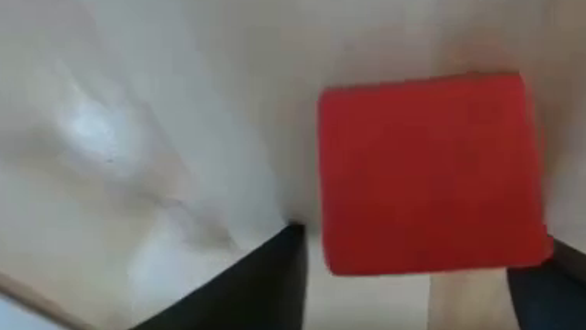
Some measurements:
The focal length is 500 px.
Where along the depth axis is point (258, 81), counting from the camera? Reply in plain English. Point (258, 81) has a depth from the camera of 0.076 m.
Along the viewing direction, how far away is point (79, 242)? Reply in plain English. Point (79, 242) has a depth from the camera of 0.119 m.
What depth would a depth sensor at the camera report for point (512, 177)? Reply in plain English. The camera sees point (512, 177) at a depth of 0.068 m.
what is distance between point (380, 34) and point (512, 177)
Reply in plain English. The 3D distance between point (380, 34) and point (512, 177) comes to 0.027 m.
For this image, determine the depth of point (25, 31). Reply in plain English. From the viewpoint of this photo, point (25, 31) is 0.074 m away.
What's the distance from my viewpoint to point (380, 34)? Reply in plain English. By my estimate, point (380, 34) is 0.067 m from the camera.
